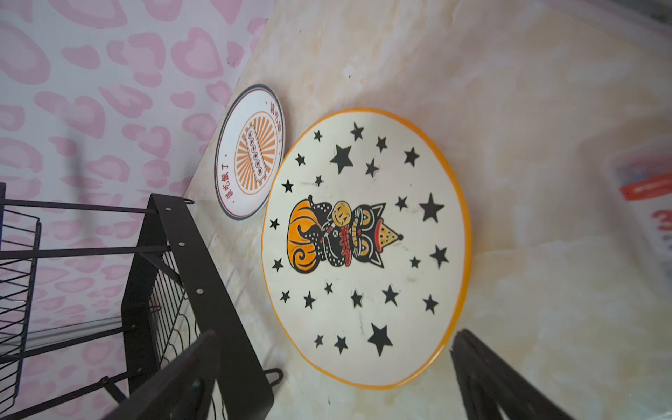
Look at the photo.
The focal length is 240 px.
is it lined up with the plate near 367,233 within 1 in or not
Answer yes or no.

no

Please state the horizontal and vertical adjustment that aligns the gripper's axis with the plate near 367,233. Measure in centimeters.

right by 3.3 cm; down by 2.5 cm

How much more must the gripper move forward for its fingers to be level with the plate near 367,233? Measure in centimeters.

11.9 cm

